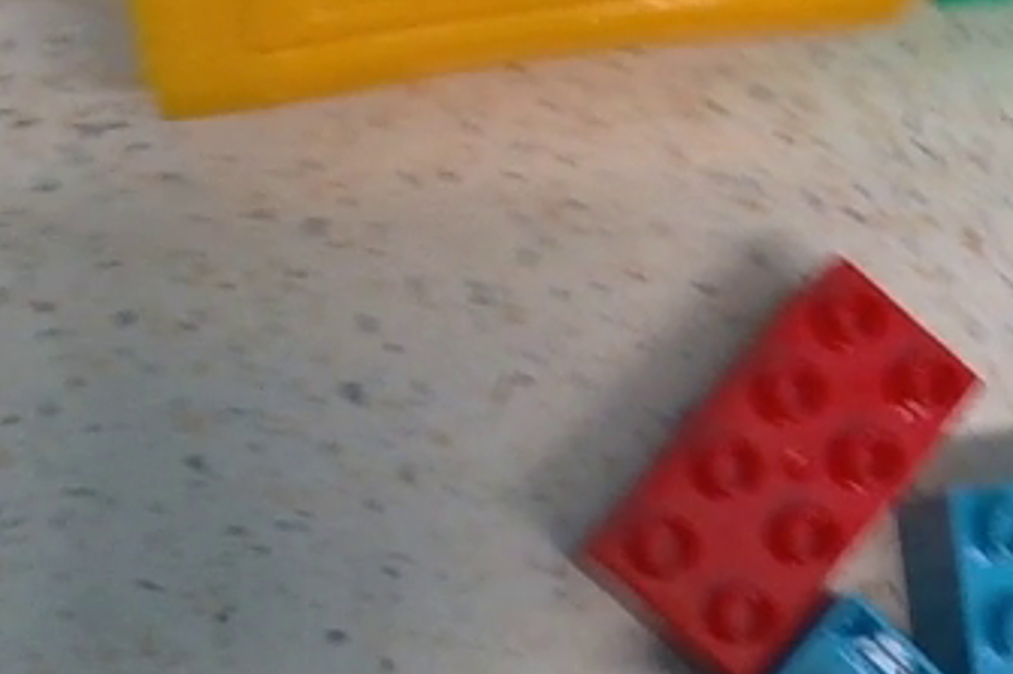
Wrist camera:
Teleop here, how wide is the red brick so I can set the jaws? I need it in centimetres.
3.2cm

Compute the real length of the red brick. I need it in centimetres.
6.4cm

